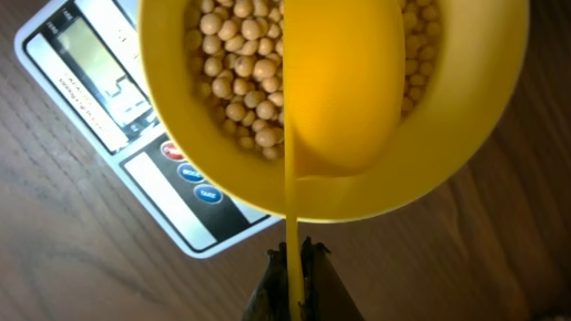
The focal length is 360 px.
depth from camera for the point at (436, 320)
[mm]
249 millimeters
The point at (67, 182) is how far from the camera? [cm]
21.1 centimeters
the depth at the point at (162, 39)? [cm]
14.2 centimeters
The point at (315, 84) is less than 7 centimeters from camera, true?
no
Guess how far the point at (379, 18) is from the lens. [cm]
10.7 centimeters
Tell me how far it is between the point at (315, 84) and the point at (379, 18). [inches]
1.1 inches
